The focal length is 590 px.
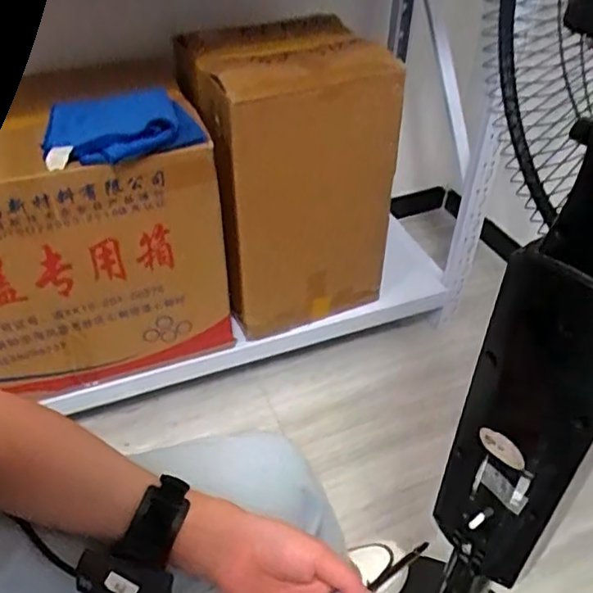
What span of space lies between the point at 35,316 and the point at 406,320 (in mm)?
871

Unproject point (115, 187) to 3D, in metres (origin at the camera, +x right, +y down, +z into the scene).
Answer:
(-0.281, -0.169, 0.920)

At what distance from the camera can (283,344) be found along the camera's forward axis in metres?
1.26

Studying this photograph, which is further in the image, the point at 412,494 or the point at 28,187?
the point at 412,494

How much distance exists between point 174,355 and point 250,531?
2.670 ft

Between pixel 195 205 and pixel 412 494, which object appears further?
pixel 412 494

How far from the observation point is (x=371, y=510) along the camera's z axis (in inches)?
45.47

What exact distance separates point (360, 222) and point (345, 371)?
380mm

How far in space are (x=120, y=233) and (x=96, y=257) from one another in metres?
0.06

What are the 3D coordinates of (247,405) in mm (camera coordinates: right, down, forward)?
(-108, 242, 1313)

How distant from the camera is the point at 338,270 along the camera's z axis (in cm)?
122.4

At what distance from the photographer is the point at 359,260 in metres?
1.20

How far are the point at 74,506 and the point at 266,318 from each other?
84.7 cm

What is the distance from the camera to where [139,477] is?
1.522 feet

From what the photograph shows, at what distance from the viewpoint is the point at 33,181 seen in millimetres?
881

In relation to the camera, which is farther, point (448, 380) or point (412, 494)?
point (448, 380)

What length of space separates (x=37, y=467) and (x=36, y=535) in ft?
0.19

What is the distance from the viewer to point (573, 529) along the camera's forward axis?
107.2cm

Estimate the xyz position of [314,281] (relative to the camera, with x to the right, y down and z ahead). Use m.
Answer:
(0.039, -0.032, 1.242)

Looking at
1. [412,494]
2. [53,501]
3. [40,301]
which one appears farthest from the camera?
[412,494]

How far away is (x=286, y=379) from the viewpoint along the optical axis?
1.38 metres

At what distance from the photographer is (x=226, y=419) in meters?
1.25

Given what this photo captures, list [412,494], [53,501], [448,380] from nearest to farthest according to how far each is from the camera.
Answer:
1. [53,501]
2. [412,494]
3. [448,380]
